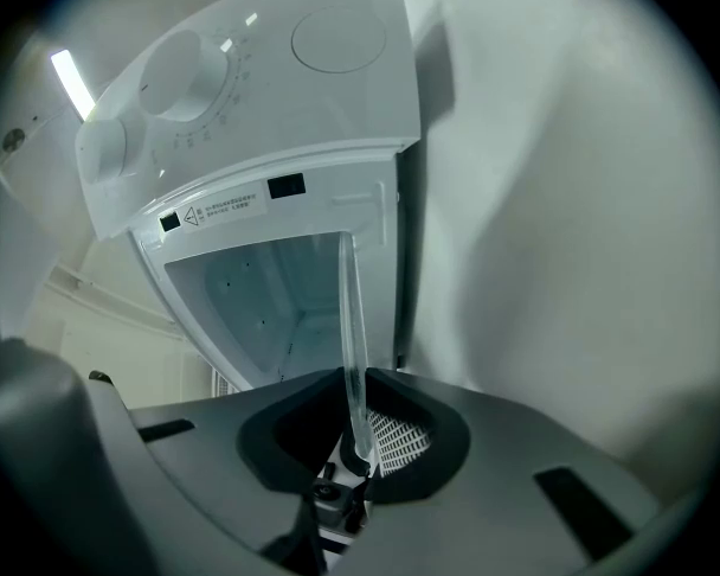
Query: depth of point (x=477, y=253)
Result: About 6.7 cm.
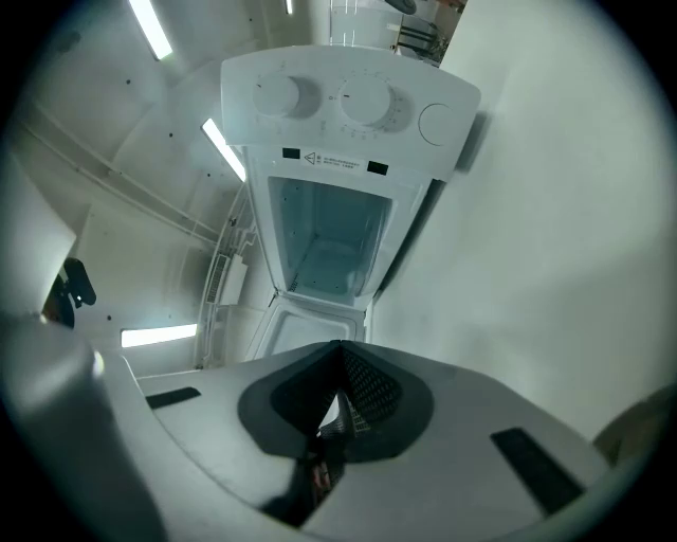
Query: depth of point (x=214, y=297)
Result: About 262.4 cm.
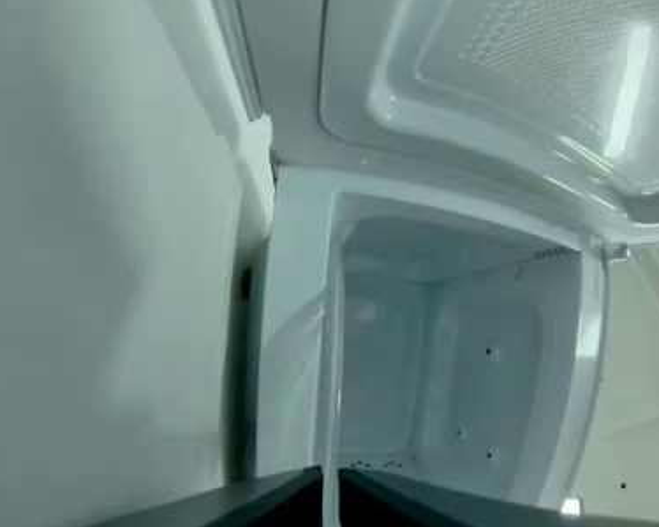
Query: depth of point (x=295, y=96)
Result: About 8.6 cm.
